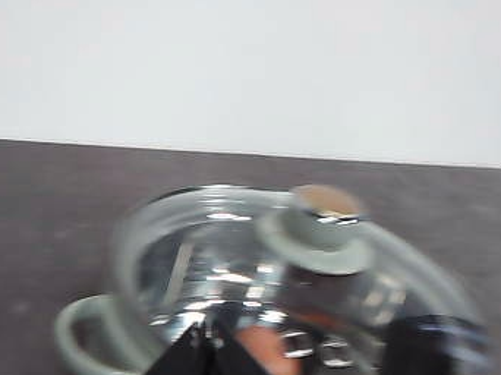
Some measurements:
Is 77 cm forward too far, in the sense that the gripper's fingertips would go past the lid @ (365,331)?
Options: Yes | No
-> Yes
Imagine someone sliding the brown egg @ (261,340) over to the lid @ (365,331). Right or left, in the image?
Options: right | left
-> right
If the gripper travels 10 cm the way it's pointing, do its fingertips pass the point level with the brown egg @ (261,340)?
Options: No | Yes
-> No
